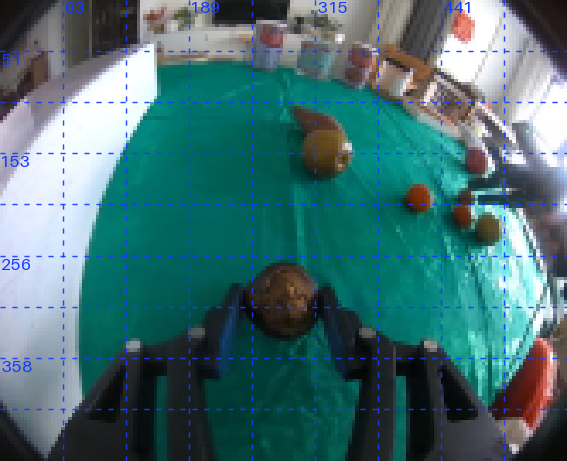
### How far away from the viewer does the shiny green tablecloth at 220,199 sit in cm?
Approximately 17.2cm.

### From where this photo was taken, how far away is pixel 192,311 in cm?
About 12.4cm from the camera.

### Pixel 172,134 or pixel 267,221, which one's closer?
Looks like pixel 267,221.

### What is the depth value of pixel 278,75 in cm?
Estimated at 36.0cm.

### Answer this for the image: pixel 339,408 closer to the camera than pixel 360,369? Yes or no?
no

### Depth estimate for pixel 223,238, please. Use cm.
It's 15.4cm away.

